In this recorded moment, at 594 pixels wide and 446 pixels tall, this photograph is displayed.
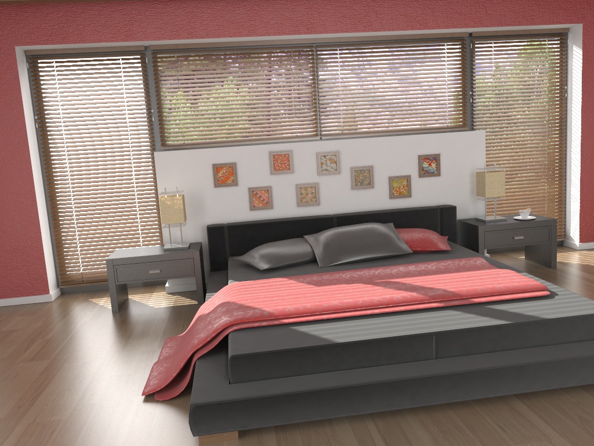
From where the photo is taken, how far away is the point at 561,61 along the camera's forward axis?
494 cm

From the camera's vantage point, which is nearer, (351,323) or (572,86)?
(351,323)

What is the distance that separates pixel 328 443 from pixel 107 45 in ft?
12.0

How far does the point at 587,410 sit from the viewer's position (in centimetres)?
216

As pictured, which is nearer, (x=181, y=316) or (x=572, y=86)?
(x=181, y=316)

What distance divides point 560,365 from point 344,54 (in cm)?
327

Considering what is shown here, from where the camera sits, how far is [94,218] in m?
4.53

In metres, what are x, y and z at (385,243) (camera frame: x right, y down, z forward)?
(0.65, 0.15, 3.78)

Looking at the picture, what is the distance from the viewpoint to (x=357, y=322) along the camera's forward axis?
8.19 ft

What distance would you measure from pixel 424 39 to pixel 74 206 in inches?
137

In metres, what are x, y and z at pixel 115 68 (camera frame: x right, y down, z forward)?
(-1.54, -1.31, 4.37)

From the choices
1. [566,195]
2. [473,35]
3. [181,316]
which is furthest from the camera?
[566,195]

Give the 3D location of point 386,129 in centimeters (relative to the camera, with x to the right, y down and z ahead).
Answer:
(83, -87, 478)

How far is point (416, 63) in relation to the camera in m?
4.78

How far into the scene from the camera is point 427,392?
85.1 inches

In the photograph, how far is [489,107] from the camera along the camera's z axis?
4928mm

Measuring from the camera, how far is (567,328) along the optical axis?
2.39 metres

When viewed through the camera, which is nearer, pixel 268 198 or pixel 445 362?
pixel 445 362

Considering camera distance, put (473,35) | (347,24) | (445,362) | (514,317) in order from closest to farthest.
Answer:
(445,362)
(514,317)
(347,24)
(473,35)

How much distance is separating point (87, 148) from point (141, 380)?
8.12 feet

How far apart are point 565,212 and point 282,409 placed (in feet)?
13.8

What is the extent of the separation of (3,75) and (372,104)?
3094 mm

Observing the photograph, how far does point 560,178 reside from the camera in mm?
5108
